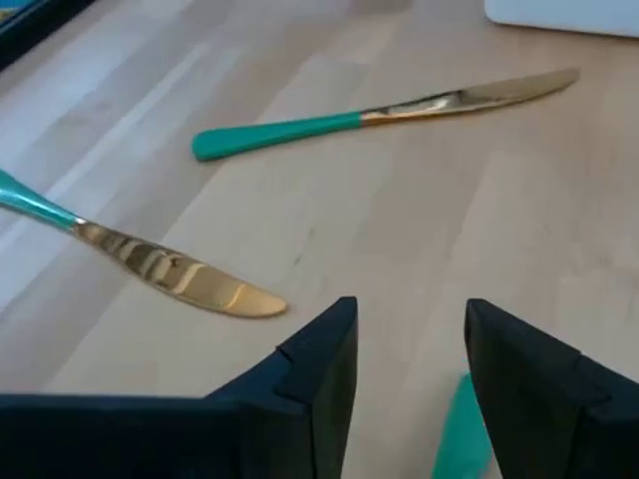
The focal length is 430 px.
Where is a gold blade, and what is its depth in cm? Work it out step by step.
Position in the image: (176, 273)
Edge pixels: (169, 295), (186, 256)
Size in pixels = √((186 - 169)² + (295 - 256)²) = 43 px
True size ≈ 2.1 cm
Distance from the camera = focal length · true size / size in pixels = 430 · 2.1 / 43 = 21.0 cm
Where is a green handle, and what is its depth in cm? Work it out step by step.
Position in the image: (224, 141)
Edge pixels: (193, 149), (358, 112)
Size in pixels = √((358 - 193)² + (149 - 112)²) = 169 px
True size ≈ 9.9 cm
Distance from the camera = focal length · true size / size in pixels = 430 · 9.9 / 169 = 25.2 cm
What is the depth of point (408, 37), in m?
0.295
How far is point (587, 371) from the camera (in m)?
0.067
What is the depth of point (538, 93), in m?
0.246
